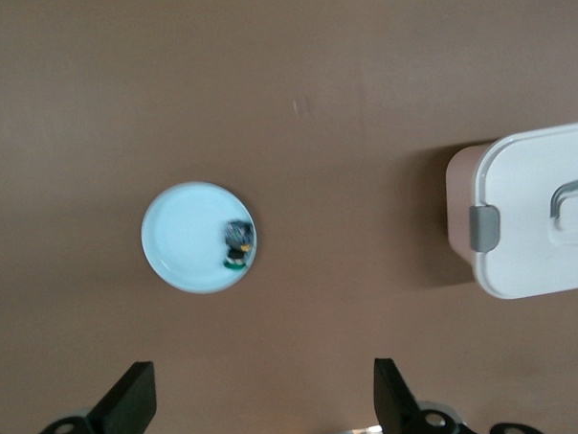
**Question:** Distance of the surface at (204, 31) from the lens in inches? Leave out the unit.
**Answer:** 22.0

**Question:** Distance of the blue plate @ (196, 237) from the lens in inches? Leave out the unit.
**Answer:** 24.6

**Question:** Distance of the surface at (316, 102) from the lens in inches? Leave out the unit.
**Answer:** 23.4

**Question:** Distance of the surface at (261, 416) from the lens in inches? Leave out the unit.
**Answer:** 28.4

